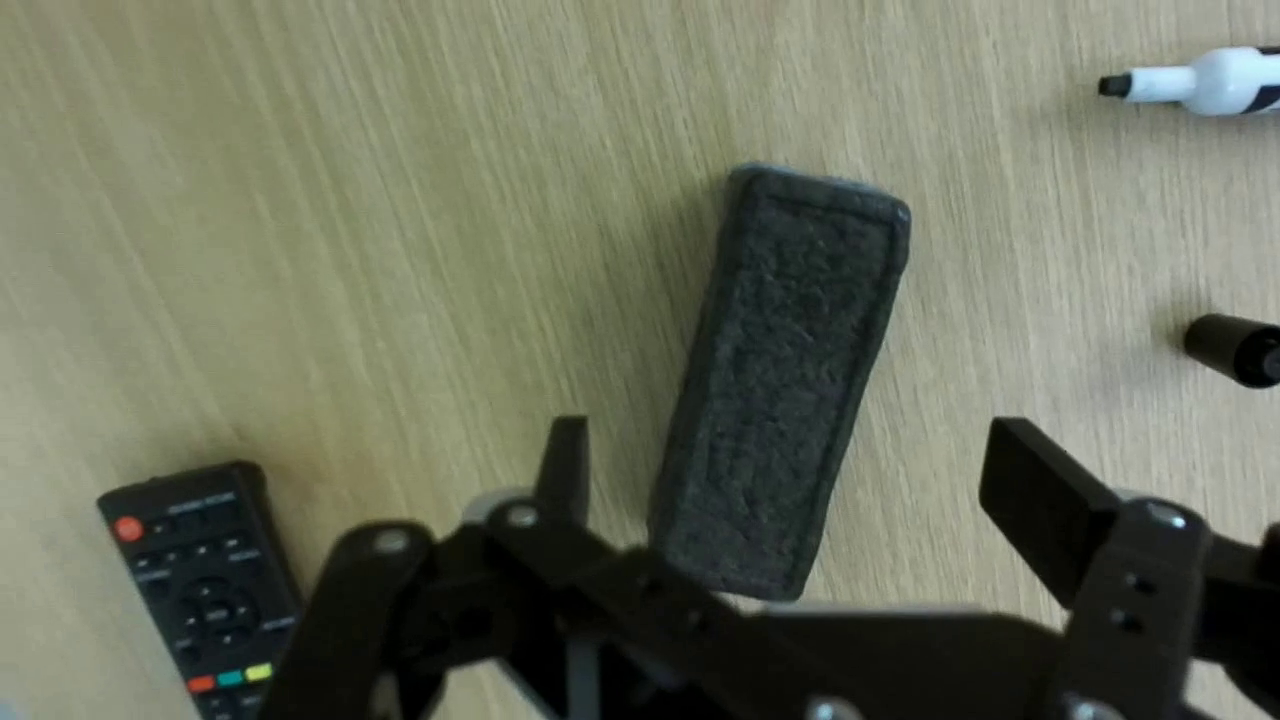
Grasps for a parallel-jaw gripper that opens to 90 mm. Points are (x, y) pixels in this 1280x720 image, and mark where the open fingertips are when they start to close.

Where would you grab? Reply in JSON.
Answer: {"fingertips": [[652, 351], [882, 402]]}

